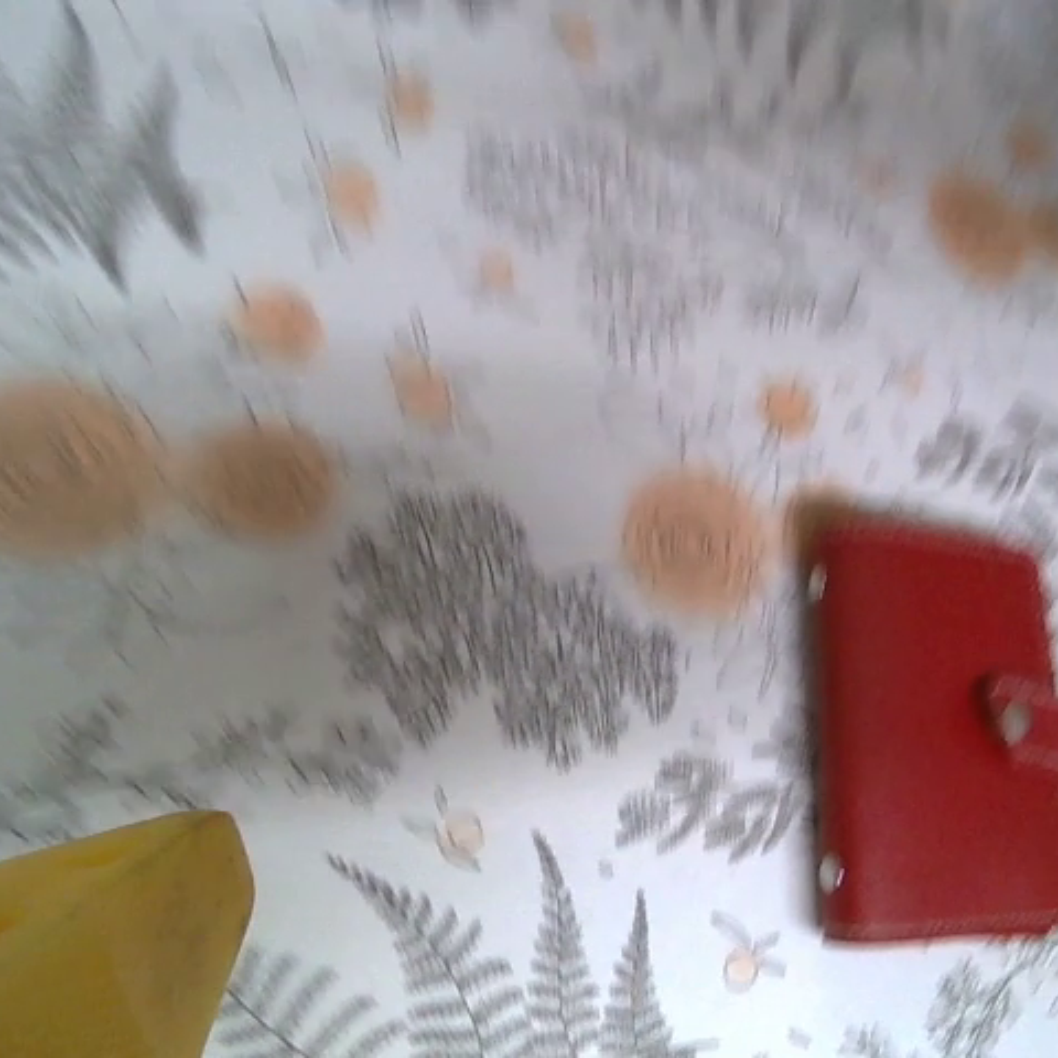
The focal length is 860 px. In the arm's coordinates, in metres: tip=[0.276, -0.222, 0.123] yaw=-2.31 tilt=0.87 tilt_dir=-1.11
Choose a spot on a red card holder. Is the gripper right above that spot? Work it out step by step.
Red card holder: at (946, 728)
Going straight down, the gripper lands at: (473, 843)
Offset right in the image ≈ 0.116 m
Offset up in the image ≈ 0.026 m
Image right, in the arm's axes = (cos(yaw), sin(yaw)) = (cos(-2.31), sin(-2.31)) = (-0.674, -0.739)
Image up, in the arm's axes = (-sin(yaw), cos(yaw)) = (0.739, -0.674)
Move = offset right * image right + offset up * image up = 0.116 * (-0.674, -0.739) + 0.026 * (0.739, -0.674) = (-0.059, -0.103) m
Goal = tip + move = (0.276, -0.222) + (-0.059, -0.103) = (0.217, -0.325) m
Length of the move = sqrt((-0.059)^2 + (-0.103)^2) = 0.119 m
Lined up (within 0.02 m)? 0.119 >= 0.02, so no
